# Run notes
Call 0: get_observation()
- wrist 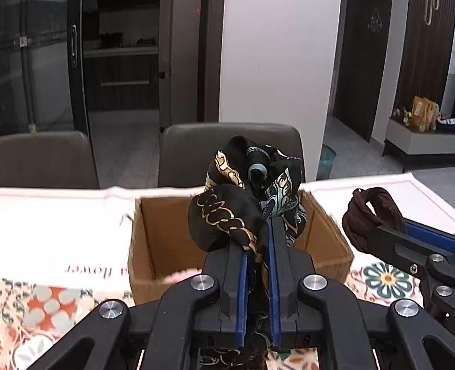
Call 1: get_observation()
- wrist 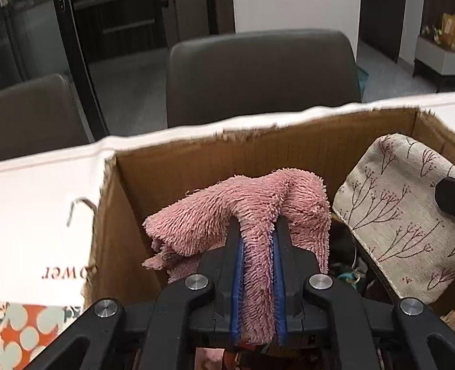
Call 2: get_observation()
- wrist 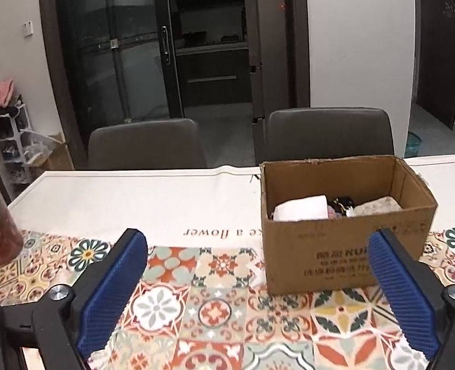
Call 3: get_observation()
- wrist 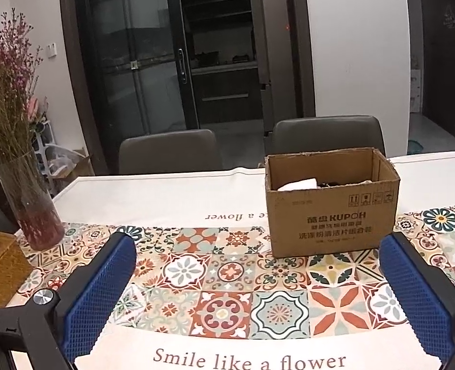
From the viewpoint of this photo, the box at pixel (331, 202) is 0.47 m away.
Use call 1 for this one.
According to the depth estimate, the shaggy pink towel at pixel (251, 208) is 0.11 m from the camera.
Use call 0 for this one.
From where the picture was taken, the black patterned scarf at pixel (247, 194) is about 0.12 m away.
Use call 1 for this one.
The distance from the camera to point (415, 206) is 0.14 m.
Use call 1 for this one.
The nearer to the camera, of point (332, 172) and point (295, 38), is point (332, 172).
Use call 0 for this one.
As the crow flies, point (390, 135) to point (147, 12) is 3.00 m.
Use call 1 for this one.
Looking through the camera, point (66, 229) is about 0.34 m away.
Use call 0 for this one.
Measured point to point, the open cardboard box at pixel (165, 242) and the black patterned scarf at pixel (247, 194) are 0.32 m apart.
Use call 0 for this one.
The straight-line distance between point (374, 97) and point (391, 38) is 0.64 m.
